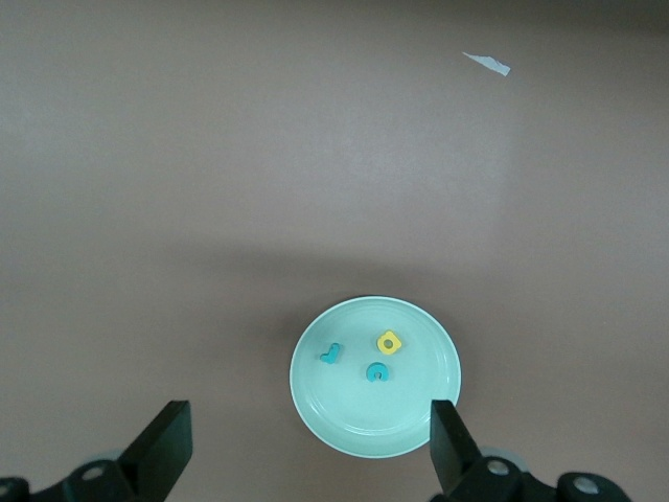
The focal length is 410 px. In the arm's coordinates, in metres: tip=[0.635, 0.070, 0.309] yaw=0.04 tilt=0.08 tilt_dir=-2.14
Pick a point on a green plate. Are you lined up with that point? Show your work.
Green plate: pixel (370, 418)
Spot straight below the gripper: (341, 267)
Error right in the picture ≈ 0.032 m
Error up in the picture ≈ -0.187 m
Picture right, in the arm's axes = (cos(yaw), sin(yaw)) = (cos(0.04), sin(0.04)) = (0.999, 0.040)
Picture up, in the arm's axes = (-sin(yaw), cos(yaw)) = (-0.040, 0.999)
Move = error right × picture right + error up × picture up = 0.032 × (0.999, 0.040) + (-0.187) × (-0.040, 0.999) = (0.039, -0.186) m
New position = tip + move = (0.635, 0.070) + (0.039, -0.186) = (0.674, -0.116) m
Length of the move = √(0.039² + (-0.186)²) = 0.190 m
Lined up (within 0.02 m)? 0.190 ≥ 0.02, so no
